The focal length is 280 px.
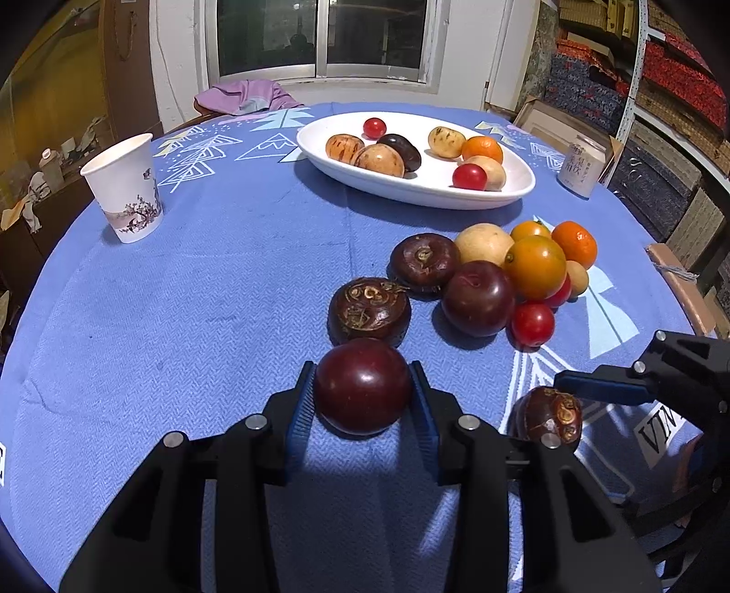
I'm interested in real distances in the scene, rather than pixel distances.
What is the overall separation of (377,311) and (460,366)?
0.053m

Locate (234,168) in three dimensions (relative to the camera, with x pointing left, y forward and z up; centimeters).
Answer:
(14.5, 27.3, 15.2)

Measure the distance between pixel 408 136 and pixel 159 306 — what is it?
35.2 centimetres

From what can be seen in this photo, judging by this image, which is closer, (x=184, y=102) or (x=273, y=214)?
(x=273, y=214)

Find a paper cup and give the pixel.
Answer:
(126, 189)

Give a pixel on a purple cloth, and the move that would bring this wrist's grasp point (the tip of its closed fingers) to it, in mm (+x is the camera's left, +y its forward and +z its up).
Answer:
(247, 96), offset (416, 632, 782)

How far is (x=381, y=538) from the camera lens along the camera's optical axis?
8.2 centimetres

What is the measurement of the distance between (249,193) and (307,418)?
21.4 centimetres

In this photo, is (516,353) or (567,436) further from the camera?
(516,353)

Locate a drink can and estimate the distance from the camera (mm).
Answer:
(584, 167), 278 mm

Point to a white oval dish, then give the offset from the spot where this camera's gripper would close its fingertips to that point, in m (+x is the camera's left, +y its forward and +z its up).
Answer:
[424, 192], offset (-0.045, 0.051, 0.110)

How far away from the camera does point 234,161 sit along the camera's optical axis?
28.5 cm

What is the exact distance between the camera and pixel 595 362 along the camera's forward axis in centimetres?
13.7

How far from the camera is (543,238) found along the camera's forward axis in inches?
5.11

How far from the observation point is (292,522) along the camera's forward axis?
0.084m

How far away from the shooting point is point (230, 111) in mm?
783

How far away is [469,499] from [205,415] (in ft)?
0.375

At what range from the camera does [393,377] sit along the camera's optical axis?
0.324 feet

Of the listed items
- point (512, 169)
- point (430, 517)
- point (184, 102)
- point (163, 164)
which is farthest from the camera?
point (184, 102)

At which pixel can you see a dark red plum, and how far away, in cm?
[363,386], 9.4 cm

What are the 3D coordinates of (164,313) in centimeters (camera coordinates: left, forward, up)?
(12.1, 14.2, -0.7)

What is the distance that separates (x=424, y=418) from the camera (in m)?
0.086
